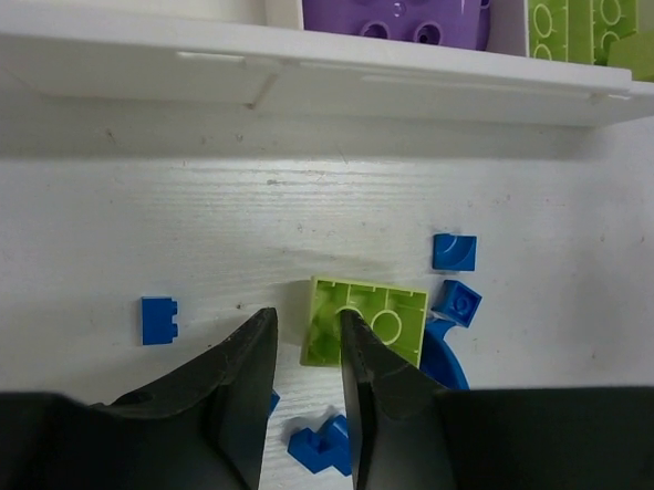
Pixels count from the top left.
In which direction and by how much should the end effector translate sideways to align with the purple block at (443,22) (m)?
right: 0.039
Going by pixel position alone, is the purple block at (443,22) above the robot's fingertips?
yep
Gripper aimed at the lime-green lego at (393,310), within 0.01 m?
nope
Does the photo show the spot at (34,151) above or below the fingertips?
above
